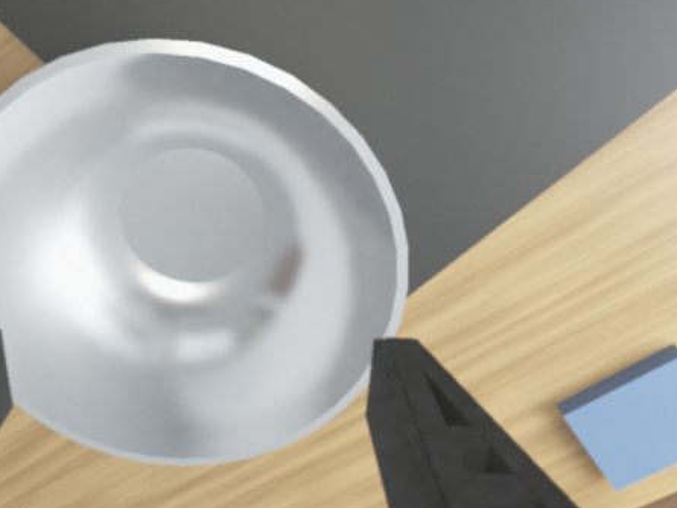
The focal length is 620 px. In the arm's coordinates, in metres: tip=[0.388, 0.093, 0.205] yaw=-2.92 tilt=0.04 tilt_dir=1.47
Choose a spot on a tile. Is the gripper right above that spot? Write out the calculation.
Tile: at (645, 417)
Where the gripper would land: (231, 153)
Offset right in the picture ≈ 0.171 m
Offset up in the picture ≈ -0.105 m
Picture right, in the arm's axes = (cos(yaw), sin(yaw)) = (cos(-2.92), sin(-2.92)) = (-0.976, -0.220)
Picture up, in the arm's axes = (-sin(yaw), cos(yaw)) = (0.220, -0.976)
Move = offset right * picture right + offset up * picture up = 0.171 * (-0.976, -0.220) + (-0.105) * (0.220, -0.976) = (-0.190, 0.065) m
Target = tip + move = (0.388, 0.093) + (-0.190, 0.065) = (0.198, 0.158) m
Distance to move = sqrt((-0.190)^2 + 0.065^2) = 0.201 m
Lined up (within 0.02 m)? 0.201 >= 0.02, so no
